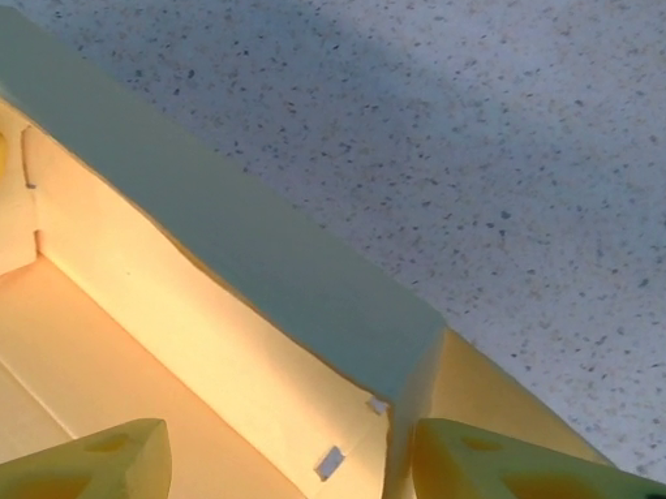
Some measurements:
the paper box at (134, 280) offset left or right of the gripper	Left: 5.4 cm.
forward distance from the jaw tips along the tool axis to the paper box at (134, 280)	8.7 cm.
